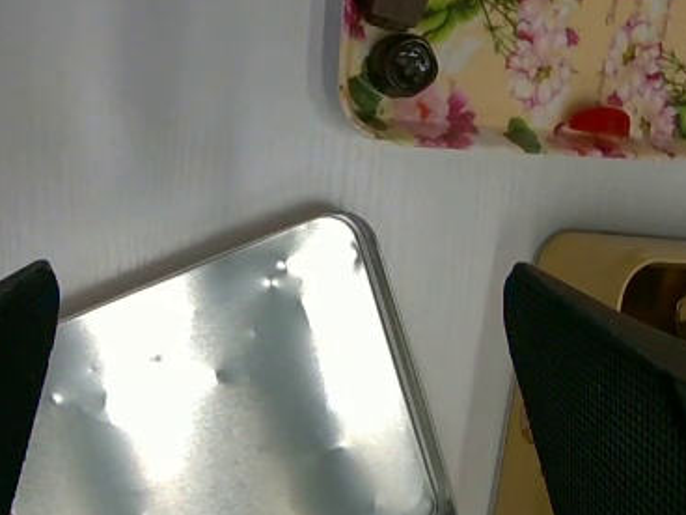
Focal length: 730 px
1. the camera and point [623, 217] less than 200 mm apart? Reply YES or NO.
NO
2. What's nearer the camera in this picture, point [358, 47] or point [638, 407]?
Point [638, 407]
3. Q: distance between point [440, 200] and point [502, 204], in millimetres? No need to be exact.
34 mm
